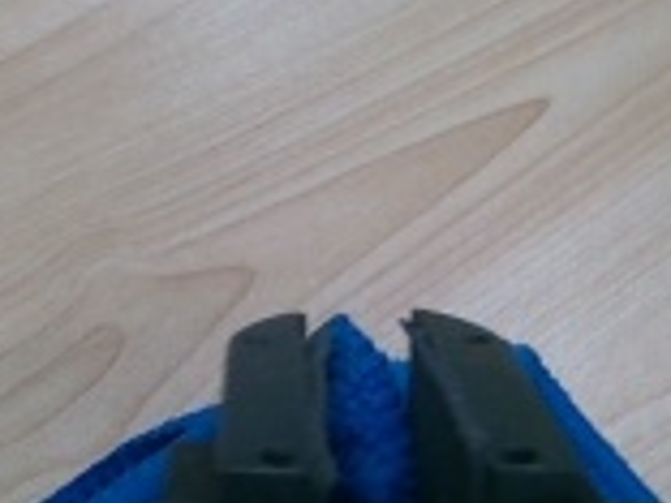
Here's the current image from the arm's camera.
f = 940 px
How far is the spot at pixel (92, 204) from the spot at pixel (612, 333) in cm? Round it. 10 cm.
What's the depth of the spot at pixel (612, 333) in this frame in cm? Round it. 17 cm.
What's the z-distance of the spot at pixel (578, 144) from the camera in cm? Round it. 19 cm.
How distant is the spot at pixel (144, 49) from the spot at pixel (118, 281) in cm? Round it. 5 cm.
Guess how far the spot at pixel (617, 212) is from the lens. [cm] Round it. 18 cm.
Between the spot at pixel (118, 281) and the spot at pixel (655, 79), which is at greater depth? The spot at pixel (655, 79).
